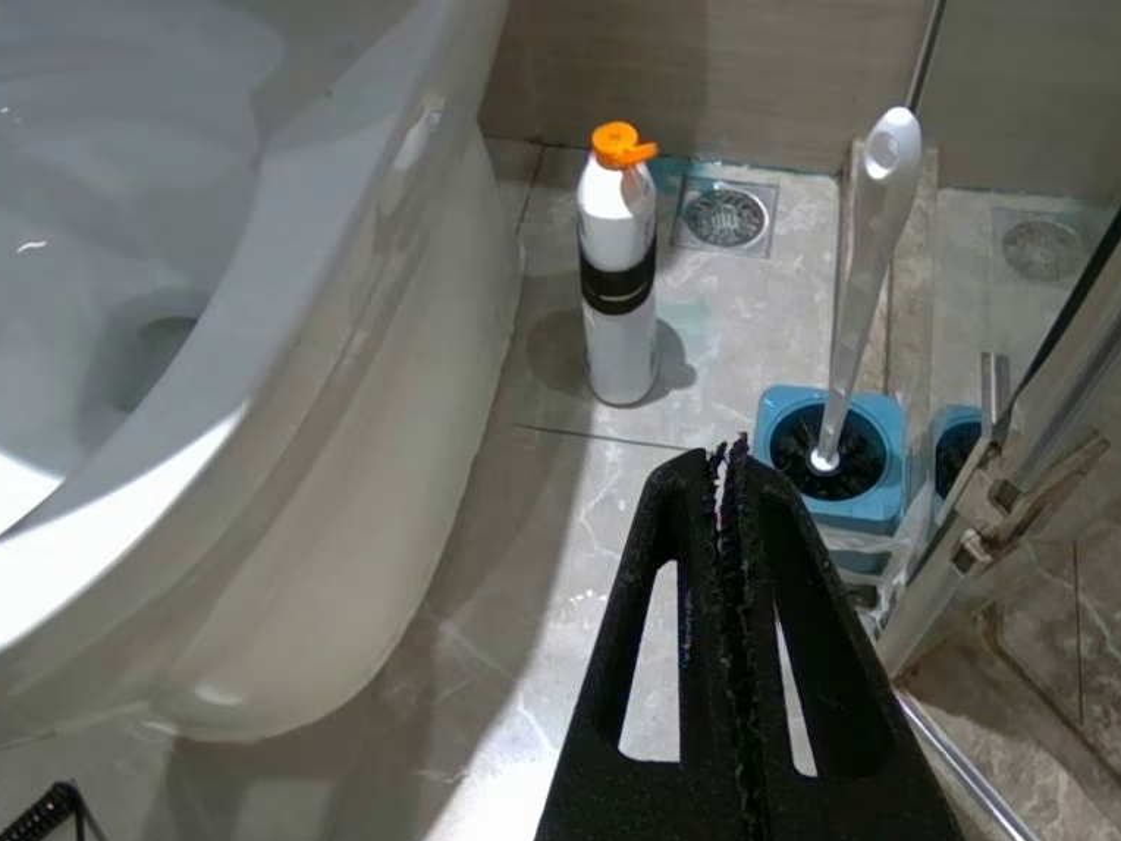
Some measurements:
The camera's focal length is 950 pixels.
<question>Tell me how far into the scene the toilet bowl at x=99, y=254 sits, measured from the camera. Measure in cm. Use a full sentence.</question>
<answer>From the lens, the toilet bowl at x=99, y=254 is about 59.1 centimetres away.</answer>
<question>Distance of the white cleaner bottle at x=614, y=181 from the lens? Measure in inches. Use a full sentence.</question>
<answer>The white cleaner bottle at x=614, y=181 is at a depth of 24.2 inches.</answer>
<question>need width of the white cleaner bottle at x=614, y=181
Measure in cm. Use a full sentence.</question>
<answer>A grasp on the white cleaner bottle at x=614, y=181 requires a jaw opening of about 5.4 centimetres.</answer>
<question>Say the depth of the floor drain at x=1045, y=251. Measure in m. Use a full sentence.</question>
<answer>In this image, the depth of the floor drain at x=1045, y=251 is roughly 0.856 metres.</answer>
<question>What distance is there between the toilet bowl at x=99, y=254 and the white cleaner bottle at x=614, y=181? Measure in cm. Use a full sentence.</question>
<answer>The toilet bowl at x=99, y=254 and the white cleaner bottle at x=614, y=181 sit about 32.7 centimetres from each other.</answer>
